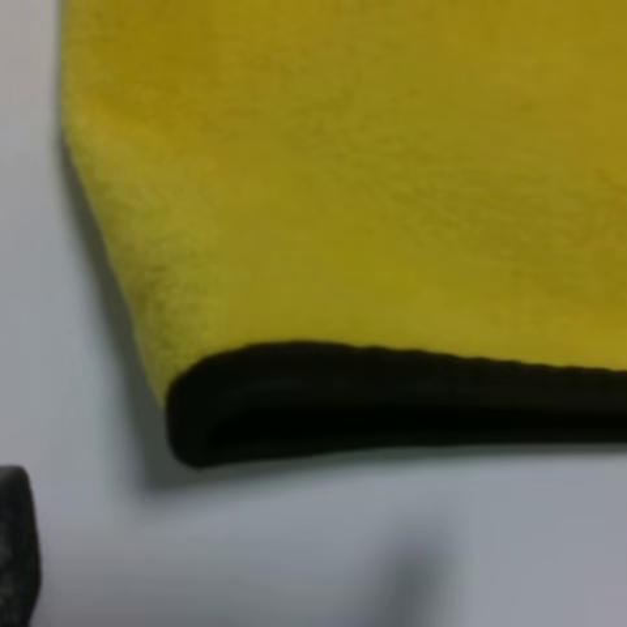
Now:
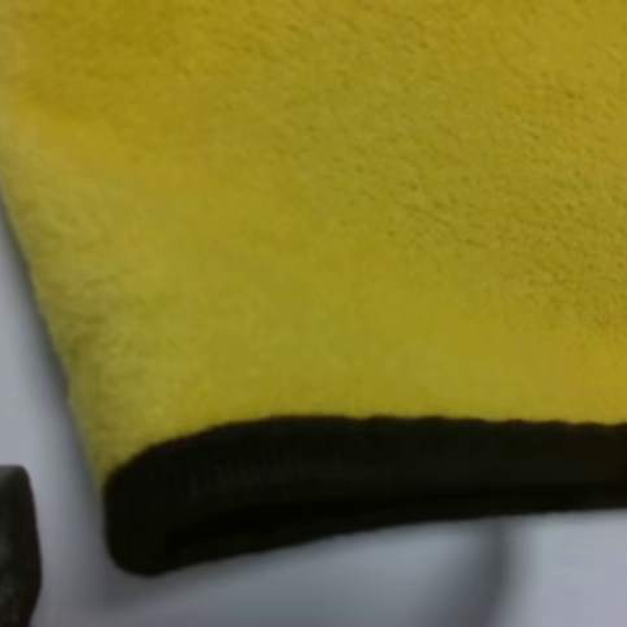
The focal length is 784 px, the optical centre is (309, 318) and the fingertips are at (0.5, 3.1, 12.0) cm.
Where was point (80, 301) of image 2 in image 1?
[146, 256]
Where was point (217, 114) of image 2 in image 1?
[244, 119]
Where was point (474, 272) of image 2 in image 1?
[450, 248]
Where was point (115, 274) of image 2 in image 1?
[174, 235]
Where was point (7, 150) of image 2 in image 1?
[86, 143]
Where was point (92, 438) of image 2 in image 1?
[158, 355]
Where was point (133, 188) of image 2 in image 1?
[181, 175]
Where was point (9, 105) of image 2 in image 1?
[86, 108]
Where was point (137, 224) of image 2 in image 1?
[189, 198]
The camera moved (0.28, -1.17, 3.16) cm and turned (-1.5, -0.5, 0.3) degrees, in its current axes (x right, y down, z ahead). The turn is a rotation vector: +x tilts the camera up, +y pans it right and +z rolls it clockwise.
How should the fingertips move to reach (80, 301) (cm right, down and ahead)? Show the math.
Same point in image 1: (146, 256)
Lens distortion: small
Without the rotation = (146, 256) rotated by (1.5, 0.5, -0.3) degrees = (152, 236)
Shift in x = 152 - 80 = 72 px
Pixels from centre = 152 - 309 = -157 px
Depth = (focal length · move right - pixels from centre · move ahead) / shift = (784 · 0.28 - (-157) · 3.16) / 72 = (219.52 - (-496.12)) / 72 = 715.64 / 72 = 9.9 cm
Right of the camera = (x - centre x) · depth / focal length = (80 - 309) · 9.9 / 784 = -2.9 cm
Down from the camera = (y - centre y) · depth / focal length = (301 - 318) · 9.9 / 784 = -0.2 cm
Offset = (right, down, depth) - fingertips = (-2.9, -0.2, 9.9) - (0.5, 3.1, 12.0) = (-3.4, -3.3, -2.1) cm
Between the fingers? no
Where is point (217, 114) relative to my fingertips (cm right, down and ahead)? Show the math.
Same point in image 1: (244, 119)
Lens distortion: small
Without the rotation = (244, 119) rotated by (1.5, 0.5, -0.3) degrees = (249, 97)
Shift in x = 249 - 217 = 32 px
Pixels from centre = 249 - 309 = -60 px
Depth = (focal length · move right - pixels from centre · move ahead) / shift = (784 · 0.28 - (-60) · 3.16) / 32 = (219.52 - (-189.6)) / 32 = 409.12 / 32 = 12.8 cm
Right of the camera = (x - centre x) · depth / focal length = (217 - 309) · 12.8 / 784 = -1.5 cm
Down from the camera = (y - centre y) · depth / focal length = (114 - 318) · 12.8 / 784 = -3.3 cm
Offset = (right, down, depth) - fingertips = (-1.5, -3.3, 12.8) - (0.5, 3.1, 12.0) = (-2.0, -6.4, 0.8) cm
Between the fingers? no
